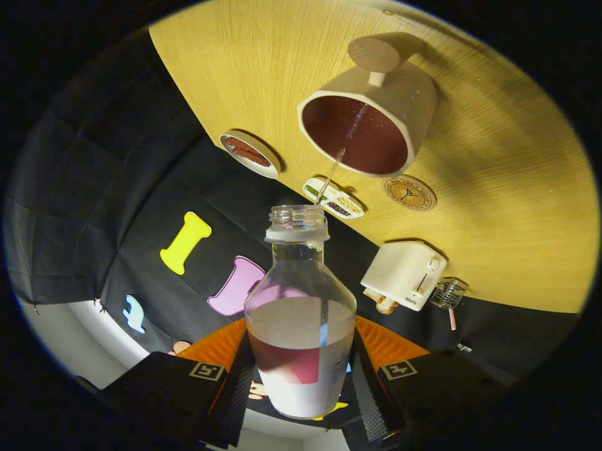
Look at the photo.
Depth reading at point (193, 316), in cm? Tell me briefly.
I'd say 74.4 cm.
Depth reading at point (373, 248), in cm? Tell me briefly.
I'd say 74.8 cm.
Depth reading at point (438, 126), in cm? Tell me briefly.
I'd say 15.0 cm.
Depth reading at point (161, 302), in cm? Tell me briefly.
I'd say 76.3 cm.
